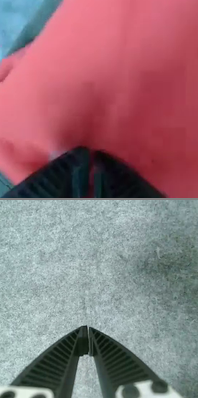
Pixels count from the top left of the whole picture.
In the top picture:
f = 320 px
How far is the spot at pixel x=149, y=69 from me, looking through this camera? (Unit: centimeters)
about 14.5cm
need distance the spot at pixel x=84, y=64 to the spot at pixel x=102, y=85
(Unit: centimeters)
about 1.3cm
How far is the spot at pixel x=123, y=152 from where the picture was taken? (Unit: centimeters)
about 14.6cm
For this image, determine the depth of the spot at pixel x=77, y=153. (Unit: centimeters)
about 12.8cm
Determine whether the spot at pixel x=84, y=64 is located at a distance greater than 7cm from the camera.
yes
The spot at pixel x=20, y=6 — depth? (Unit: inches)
about 6.7in
